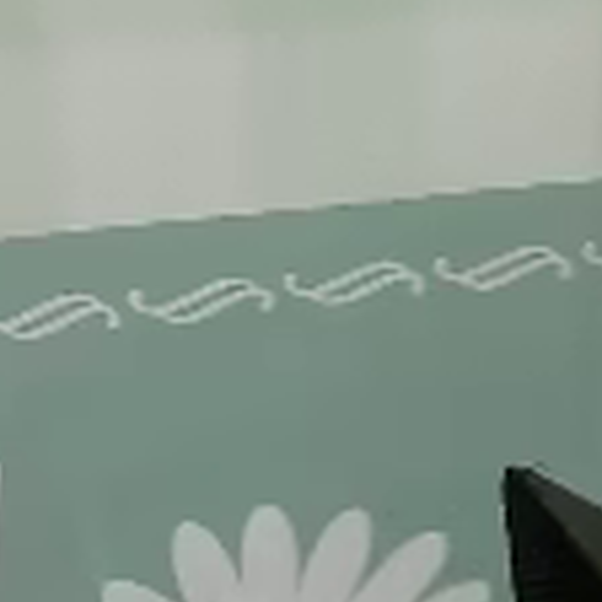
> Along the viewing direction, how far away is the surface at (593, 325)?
0.312 m
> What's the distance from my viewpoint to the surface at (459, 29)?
0.281 m
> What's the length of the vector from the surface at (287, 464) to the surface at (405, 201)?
0.070 m
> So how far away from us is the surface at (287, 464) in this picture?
0.311 m
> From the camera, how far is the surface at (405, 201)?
0.294 m
